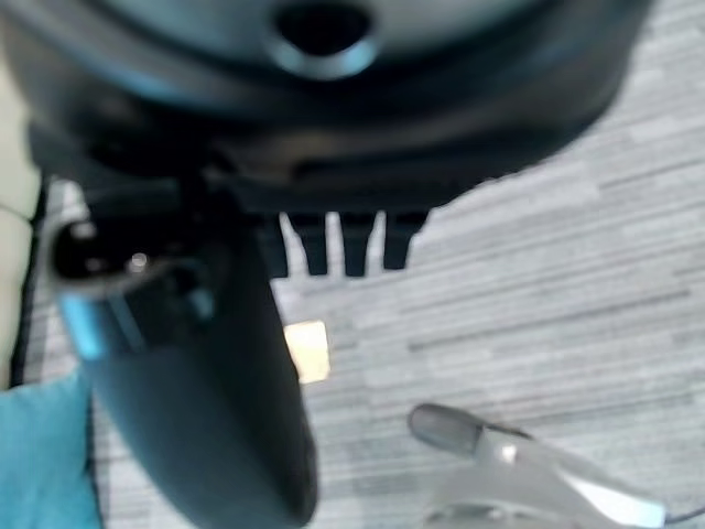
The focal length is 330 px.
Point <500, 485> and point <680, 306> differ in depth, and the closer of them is point <500, 485>.
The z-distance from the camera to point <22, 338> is 32.3 inches.
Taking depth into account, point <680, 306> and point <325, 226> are 26.7 inches apart.
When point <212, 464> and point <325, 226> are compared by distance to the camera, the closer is point <212, 464>.
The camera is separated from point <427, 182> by 2.6 inches.
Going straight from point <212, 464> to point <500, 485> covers 11.0 inches.
